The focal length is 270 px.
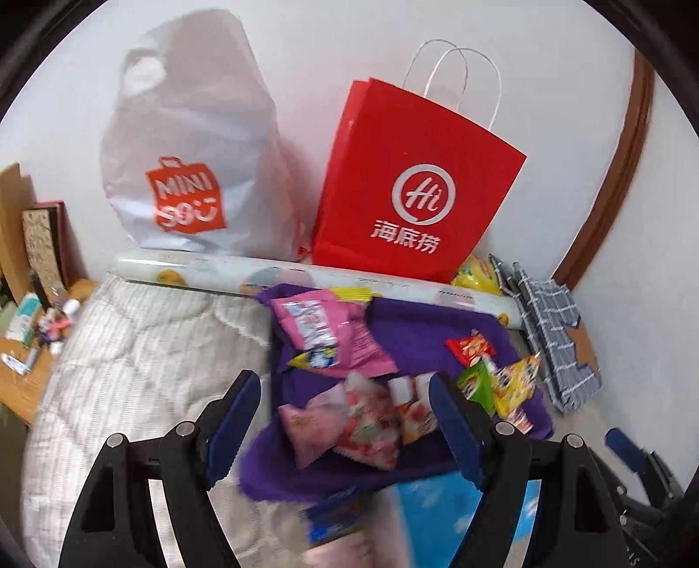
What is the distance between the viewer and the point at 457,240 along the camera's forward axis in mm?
354

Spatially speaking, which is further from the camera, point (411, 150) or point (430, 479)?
point (411, 150)

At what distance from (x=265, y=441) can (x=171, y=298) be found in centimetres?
20.9

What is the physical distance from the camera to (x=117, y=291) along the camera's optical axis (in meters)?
0.242

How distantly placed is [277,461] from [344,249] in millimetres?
274

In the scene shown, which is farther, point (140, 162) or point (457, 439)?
point (140, 162)

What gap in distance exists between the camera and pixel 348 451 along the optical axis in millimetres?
181

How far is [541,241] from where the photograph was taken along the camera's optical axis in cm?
52.5

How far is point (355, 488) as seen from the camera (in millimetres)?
145

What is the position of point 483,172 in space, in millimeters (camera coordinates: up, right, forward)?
(167, 177, 279)

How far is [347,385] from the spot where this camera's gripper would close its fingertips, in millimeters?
89

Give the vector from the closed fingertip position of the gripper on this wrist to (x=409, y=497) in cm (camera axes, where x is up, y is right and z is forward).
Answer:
(-9.2, 4.2, 0.8)

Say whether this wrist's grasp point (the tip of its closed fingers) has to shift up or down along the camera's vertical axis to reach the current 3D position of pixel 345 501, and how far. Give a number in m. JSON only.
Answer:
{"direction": "down", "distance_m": 0.091}

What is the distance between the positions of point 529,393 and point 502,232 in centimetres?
39.4

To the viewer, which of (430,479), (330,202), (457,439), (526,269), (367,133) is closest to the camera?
(457,439)

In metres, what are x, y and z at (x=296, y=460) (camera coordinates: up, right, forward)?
(-0.118, -0.036, 0.174)

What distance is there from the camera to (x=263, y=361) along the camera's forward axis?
252 millimetres

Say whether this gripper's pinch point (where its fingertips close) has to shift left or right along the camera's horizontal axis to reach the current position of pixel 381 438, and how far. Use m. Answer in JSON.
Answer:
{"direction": "right", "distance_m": 0.029}

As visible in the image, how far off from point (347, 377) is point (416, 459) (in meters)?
0.105

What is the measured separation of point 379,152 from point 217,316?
0.258m

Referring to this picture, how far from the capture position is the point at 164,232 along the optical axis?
0.252 m

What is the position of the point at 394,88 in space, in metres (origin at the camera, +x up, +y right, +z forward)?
(0.227, 0.052, 0.211)

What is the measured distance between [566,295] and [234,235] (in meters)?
0.695

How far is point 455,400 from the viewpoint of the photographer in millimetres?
86

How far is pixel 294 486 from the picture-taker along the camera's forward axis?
14.4cm

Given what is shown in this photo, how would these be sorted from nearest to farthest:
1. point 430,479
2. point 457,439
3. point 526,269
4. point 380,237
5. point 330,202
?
point 457,439
point 430,479
point 330,202
point 380,237
point 526,269
